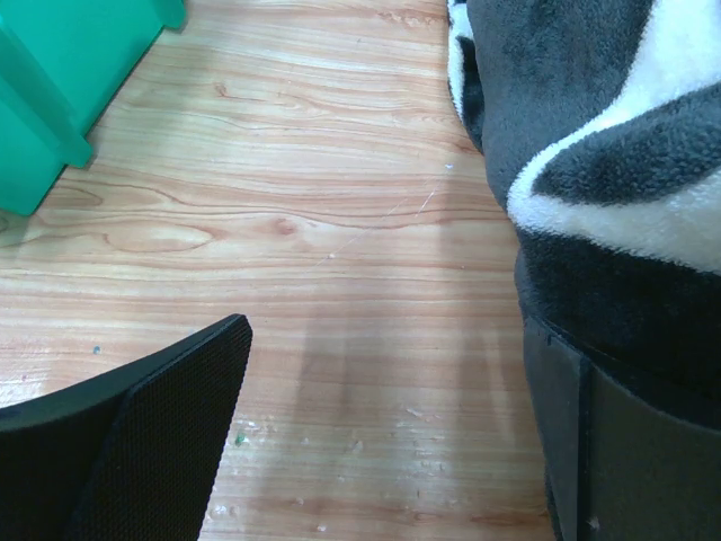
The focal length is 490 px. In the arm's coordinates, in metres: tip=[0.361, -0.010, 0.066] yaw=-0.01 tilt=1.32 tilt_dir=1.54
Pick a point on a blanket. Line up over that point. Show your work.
Blanket: pixel (697, 169)
Where the gripper would land: (376, 368)
Gap right in the picture ≈ 0.048 m
Gap up in the picture ≈ 0.004 m
Picture right, in the arm's axes = (cos(yaw), sin(yaw)) = (cos(-0.01), sin(-0.01)) = (1.000, -0.010)
Picture up, in the arm's axes = (-sin(yaw), cos(yaw)) = (0.010, 1.000)
Move = gap right × picture right + gap up × picture up = 0.048 × (1.000, -0.010) + 0.004 × (0.010, 1.000) = (0.048, 0.004) m
Goal = tip + move = (0.361, -0.010) + (0.048, 0.004) = (0.409, -0.006) m
Distance to move = √(0.048² + 0.004²) = 0.048 m
Already lined up (within 0.02 m)? 0.048 ≥ 0.02, so no
